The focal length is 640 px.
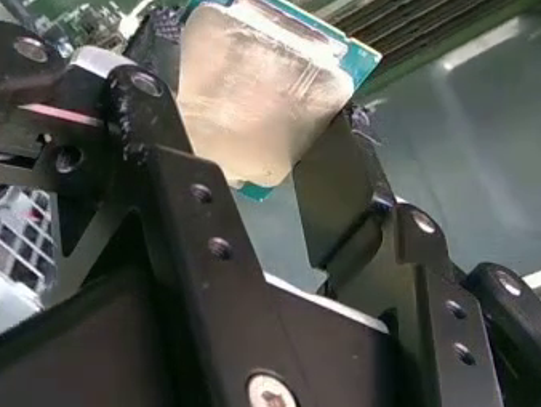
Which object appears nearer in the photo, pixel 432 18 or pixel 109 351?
pixel 109 351

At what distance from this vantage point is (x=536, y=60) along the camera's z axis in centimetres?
29.8

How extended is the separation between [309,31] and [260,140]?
0.029 metres

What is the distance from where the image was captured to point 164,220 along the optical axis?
0.079m

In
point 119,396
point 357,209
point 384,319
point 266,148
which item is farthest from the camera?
point 266,148

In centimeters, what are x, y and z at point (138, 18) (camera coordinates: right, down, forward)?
(-6.5, -9.1, 30.3)

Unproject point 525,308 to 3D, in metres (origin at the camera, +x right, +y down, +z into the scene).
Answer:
(0.043, 0.017, 0.114)

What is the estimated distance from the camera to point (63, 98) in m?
0.103

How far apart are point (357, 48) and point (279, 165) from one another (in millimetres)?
35

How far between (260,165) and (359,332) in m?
0.073

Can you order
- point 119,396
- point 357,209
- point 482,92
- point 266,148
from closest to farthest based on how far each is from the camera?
point 119,396 < point 357,209 < point 266,148 < point 482,92

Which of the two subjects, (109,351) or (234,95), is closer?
(109,351)

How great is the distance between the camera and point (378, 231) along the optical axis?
0.123 metres

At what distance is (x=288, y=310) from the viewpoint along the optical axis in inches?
3.45

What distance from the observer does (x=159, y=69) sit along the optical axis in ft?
0.397

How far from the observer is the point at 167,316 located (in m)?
0.073

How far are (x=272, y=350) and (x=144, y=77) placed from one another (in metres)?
0.061

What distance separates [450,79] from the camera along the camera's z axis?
32.1cm

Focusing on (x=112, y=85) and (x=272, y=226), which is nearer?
(x=112, y=85)

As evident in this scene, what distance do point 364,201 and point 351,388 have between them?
2.10 inches

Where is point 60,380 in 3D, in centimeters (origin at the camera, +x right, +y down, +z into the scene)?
(-2.0, 1.7, 6.1)

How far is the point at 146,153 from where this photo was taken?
0.296ft

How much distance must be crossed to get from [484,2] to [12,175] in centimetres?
27.2
